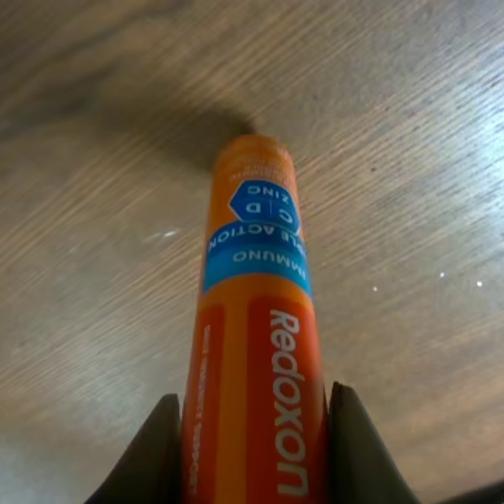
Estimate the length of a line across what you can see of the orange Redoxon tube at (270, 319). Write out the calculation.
True size: about 2.4 cm
Endpoints: (196, 319), (314, 319)
Size in pixels = 314 - 196 = 118 px
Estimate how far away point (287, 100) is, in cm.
15.9
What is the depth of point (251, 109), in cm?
16.1
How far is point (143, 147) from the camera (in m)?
0.17
